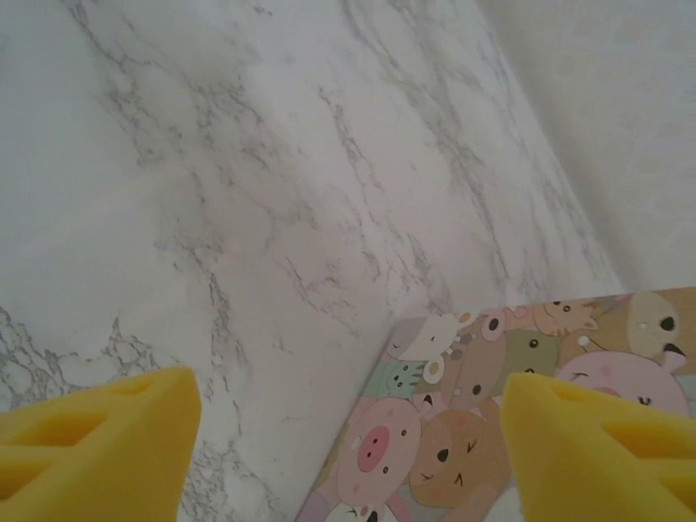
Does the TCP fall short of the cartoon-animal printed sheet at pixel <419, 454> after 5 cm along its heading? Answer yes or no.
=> yes
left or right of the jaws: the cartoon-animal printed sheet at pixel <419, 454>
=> right
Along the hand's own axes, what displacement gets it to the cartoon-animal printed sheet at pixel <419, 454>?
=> 3.8 cm to the right, then 13.3 cm down, then 8.3 cm forward
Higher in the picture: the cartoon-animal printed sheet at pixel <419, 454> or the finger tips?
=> the finger tips
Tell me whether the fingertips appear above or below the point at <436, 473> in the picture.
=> above
